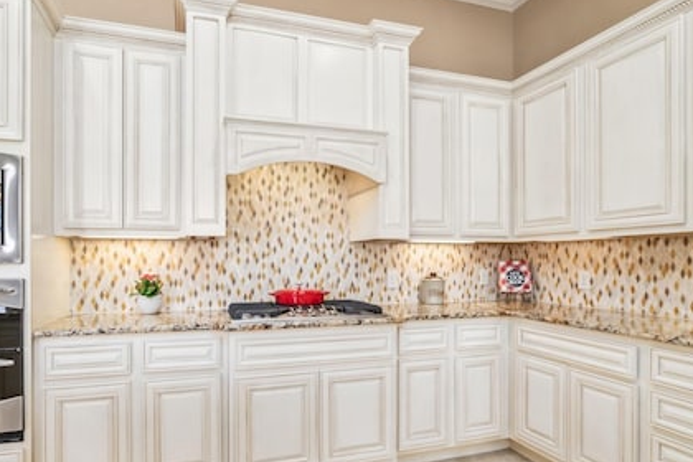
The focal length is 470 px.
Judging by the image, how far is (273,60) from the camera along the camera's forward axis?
2713 mm

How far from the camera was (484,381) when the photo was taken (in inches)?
118

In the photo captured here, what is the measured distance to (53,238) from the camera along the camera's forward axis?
237 centimetres

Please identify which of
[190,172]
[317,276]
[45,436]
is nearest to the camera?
[45,436]

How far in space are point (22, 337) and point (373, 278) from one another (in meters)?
2.17

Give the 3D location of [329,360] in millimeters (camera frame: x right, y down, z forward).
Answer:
(-102, 709, 2492)

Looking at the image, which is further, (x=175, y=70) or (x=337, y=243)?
(x=337, y=243)

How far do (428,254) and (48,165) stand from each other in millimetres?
2522

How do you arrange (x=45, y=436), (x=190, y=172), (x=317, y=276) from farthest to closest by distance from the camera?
(x=317, y=276)
(x=190, y=172)
(x=45, y=436)

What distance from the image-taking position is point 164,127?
259 cm

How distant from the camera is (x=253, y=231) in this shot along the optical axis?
304 centimetres

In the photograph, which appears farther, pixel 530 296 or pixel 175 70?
pixel 530 296

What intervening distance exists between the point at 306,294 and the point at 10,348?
154 cm

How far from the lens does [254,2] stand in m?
3.22

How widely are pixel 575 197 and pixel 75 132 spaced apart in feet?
9.42

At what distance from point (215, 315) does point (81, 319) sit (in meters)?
0.73

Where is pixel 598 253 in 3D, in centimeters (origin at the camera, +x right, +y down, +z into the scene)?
(163, 16, 322)

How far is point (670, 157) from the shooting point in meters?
2.43

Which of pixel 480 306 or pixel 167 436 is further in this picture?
pixel 480 306

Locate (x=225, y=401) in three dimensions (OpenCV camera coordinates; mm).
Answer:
(-635, 890, 2317)

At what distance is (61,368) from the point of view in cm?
206

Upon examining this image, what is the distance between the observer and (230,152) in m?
2.56

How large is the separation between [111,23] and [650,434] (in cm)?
335
